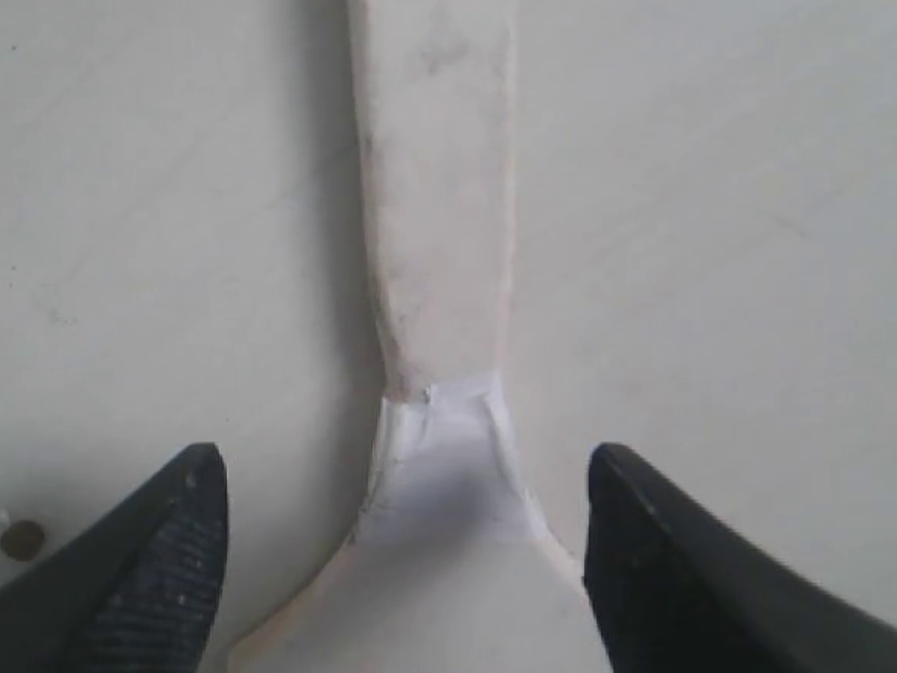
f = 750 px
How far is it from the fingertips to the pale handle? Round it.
0.04 metres
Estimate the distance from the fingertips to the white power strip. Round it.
Not in view
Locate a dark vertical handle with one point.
Not found
